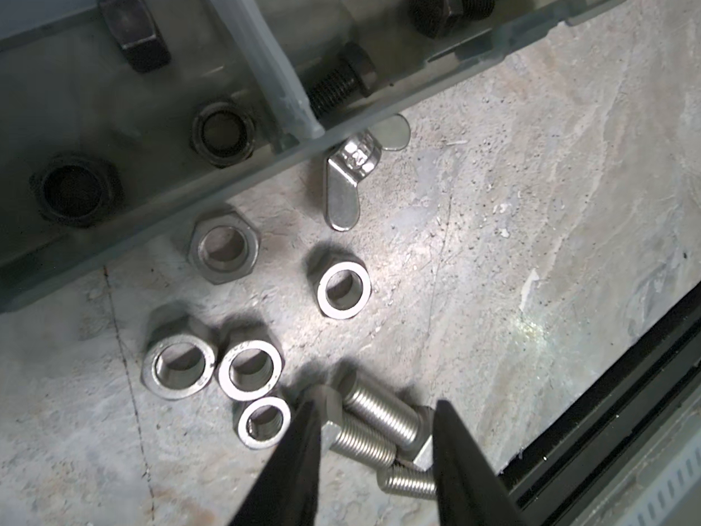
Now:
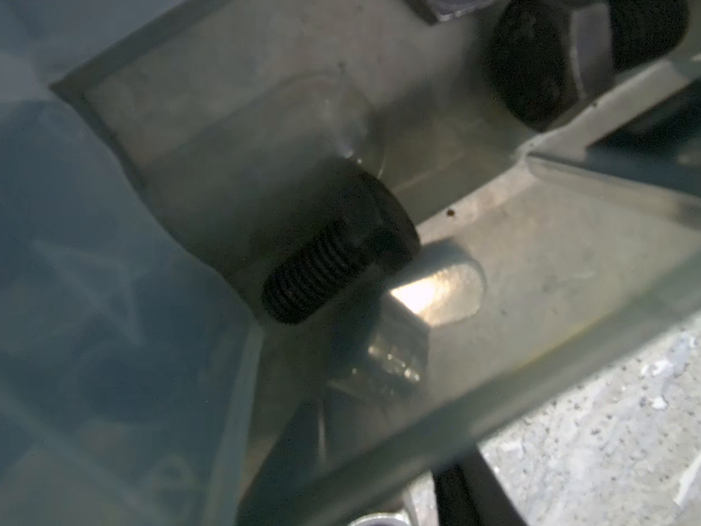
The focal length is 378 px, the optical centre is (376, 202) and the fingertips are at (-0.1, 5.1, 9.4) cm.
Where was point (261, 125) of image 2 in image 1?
[297, 21]
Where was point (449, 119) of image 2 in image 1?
[391, 33]
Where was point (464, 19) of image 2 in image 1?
out of view
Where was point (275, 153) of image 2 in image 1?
[305, 37]
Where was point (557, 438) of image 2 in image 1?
[450, 249]
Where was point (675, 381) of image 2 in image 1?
[512, 219]
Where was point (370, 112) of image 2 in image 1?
[353, 24]
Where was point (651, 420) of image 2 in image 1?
[501, 244]
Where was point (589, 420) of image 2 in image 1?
[467, 239]
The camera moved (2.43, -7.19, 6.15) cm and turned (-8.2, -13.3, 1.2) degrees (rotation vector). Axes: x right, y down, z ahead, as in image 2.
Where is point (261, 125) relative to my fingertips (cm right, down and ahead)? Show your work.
Same point in image 1: (297, 21)
Lens distortion: small, but non-square pixels can throw off triangulation
Estimated depth ≈ 7.7 cm
Right of the camera = (x - centre x) * depth / focal length = (261 - 376) * 7.7 / 378 = -2.3 cm
Down from the camera = (y - centre y) * depth / focal length = (125 - 202) * 7.7 / 378 = -1.6 cm
Offset = (right, down, depth) - fingertips = (-2.3, -1.6, 7.7) - (-0.1, 5.1, 9.4) = (-2.2, -6.7, -1.7) cm
Between the fingers? no
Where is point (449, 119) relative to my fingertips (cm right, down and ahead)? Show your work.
Same point in image 1: (391, 33)
Lens distortion: small, but non-square pixels can throw off triangulation
Estimated depth ≈ 8.2 cm
Right of the camera = (x - centre x) * depth / focal length = (449 - 376) * 8.2 / 378 = 1.6 cm
Down from the camera = (y - centre y) * depth / focal length = (119 - 202) * 8.2 / 378 = -1.8 cm
Offset = (right, down, depth) - fingertips = (1.6, -1.8, 8.2) - (-0.1, 5.1, 9.4) = (1.7, -6.9, -1.2) cm
Between the fingers? no
